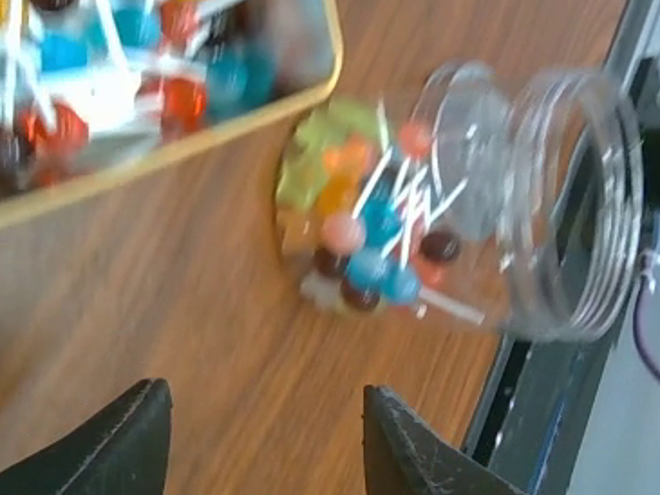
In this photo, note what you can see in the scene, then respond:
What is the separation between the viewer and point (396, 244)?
9.58 inches

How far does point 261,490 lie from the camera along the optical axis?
0.249 m

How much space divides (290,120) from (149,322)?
9.2 cm

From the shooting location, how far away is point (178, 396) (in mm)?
218

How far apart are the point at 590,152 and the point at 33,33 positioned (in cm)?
16.9

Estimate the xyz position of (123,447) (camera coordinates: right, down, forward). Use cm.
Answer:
(-3.1, 3.0, 10.3)

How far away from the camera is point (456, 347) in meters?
0.362

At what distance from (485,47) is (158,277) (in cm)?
23.9

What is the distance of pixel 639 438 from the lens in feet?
2.022

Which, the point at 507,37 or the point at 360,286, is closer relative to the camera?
the point at 360,286

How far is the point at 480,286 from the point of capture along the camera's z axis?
0.227 meters

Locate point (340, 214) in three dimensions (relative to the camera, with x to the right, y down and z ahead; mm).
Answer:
(3, -11, 240)

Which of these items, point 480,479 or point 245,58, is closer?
point 480,479

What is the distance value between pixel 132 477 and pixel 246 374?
13.3 centimetres

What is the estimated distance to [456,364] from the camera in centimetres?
36.2

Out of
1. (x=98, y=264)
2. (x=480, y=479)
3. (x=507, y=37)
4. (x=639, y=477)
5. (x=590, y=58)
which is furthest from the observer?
(x=639, y=477)

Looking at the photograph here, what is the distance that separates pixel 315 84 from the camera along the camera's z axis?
198mm

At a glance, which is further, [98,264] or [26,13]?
[98,264]

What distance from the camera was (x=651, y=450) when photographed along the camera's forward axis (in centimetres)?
65.0

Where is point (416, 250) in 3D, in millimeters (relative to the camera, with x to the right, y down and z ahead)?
(29, 1, 243)

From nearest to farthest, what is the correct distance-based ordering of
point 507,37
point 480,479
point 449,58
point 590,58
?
1. point 480,479
2. point 449,58
3. point 507,37
4. point 590,58

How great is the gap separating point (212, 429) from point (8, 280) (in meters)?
0.087

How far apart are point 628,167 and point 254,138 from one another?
0.137m
